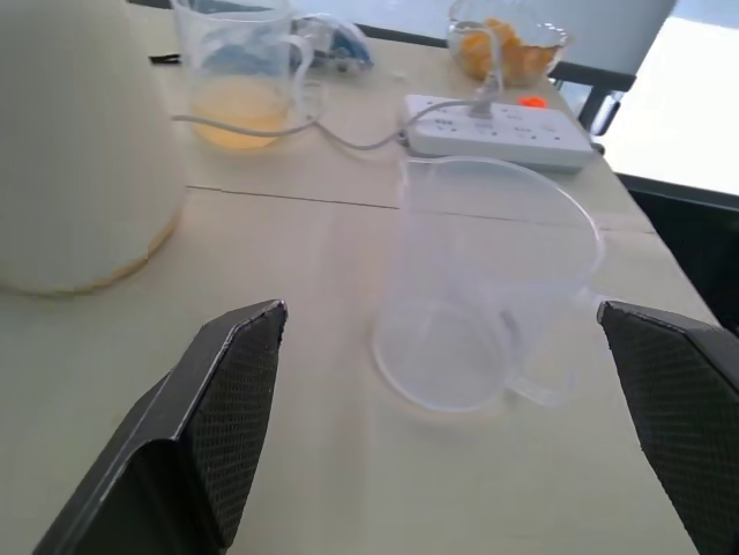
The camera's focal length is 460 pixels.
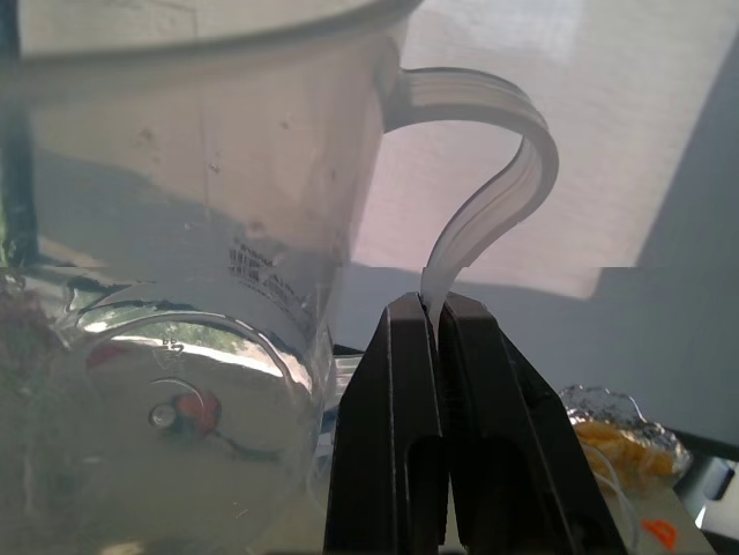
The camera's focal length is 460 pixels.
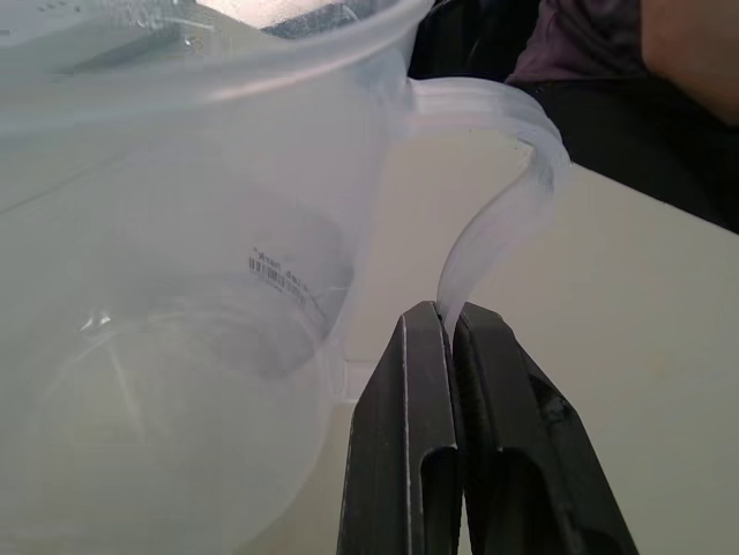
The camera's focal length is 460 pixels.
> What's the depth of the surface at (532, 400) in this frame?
The surface at (532, 400) sits 6.4 cm from the camera.
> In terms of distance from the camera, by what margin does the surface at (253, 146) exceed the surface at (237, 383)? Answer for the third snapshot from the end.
The depth of the surface at (253, 146) exceeds that of the surface at (237, 383) by 32.3 cm.
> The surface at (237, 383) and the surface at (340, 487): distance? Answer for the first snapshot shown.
The distance separating the surface at (237, 383) and the surface at (340, 487) is roughly 16.2 cm.
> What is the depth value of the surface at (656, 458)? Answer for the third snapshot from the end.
In camera coordinates, the surface at (656, 458) has a depth of 7.9 cm.
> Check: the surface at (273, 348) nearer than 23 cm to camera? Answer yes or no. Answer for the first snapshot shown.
Yes
